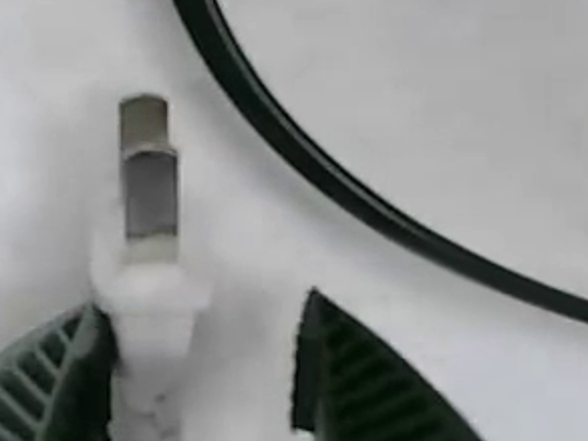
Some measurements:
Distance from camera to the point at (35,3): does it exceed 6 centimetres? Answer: Yes.
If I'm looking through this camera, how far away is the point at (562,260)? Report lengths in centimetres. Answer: 13.4 centimetres.
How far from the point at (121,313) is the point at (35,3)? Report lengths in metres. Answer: 0.040 metres.
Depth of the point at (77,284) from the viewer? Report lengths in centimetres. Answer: 12.8 centimetres.
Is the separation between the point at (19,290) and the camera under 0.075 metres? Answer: No.
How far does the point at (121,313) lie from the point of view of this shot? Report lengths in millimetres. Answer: 111 millimetres.
